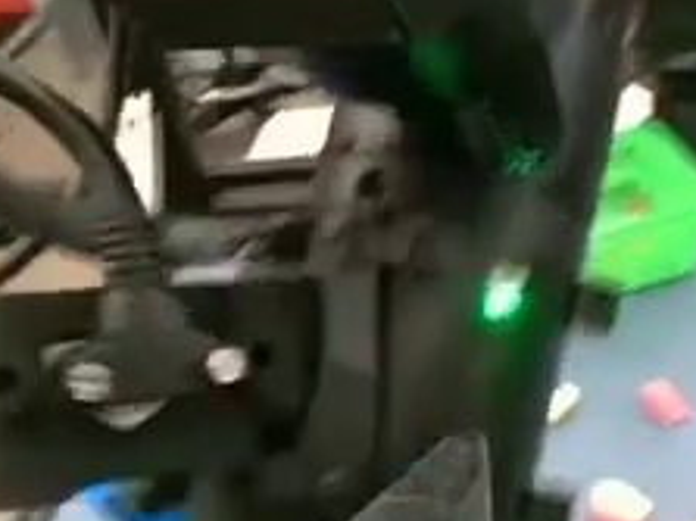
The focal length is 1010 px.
**Give me the depth of the spot at pixel [157, 326].**
The scene depth at the spot at pixel [157, 326] is 15.5 centimetres.

**Does the camera see the spot at pixel [82, 425] from a shorter distance than the spot at pixel [385, 110]? Write 1 for yes and 0 for no.**
1

**I need to know which is nearer the camera, the spot at pixel [594, 385] or the spot at pixel [516, 32].**
Of the spot at pixel [594, 385] and the spot at pixel [516, 32], the shallower in depth is the spot at pixel [516, 32].

**what depth is the spot at pixel [298, 354] at**
The estimated depth of the spot at pixel [298, 354] from the camera is 16.8 centimetres.

**What depth does the camera see the spot at pixel [410, 88] at?**
From the lens, the spot at pixel [410, 88] is about 16.5 centimetres away.

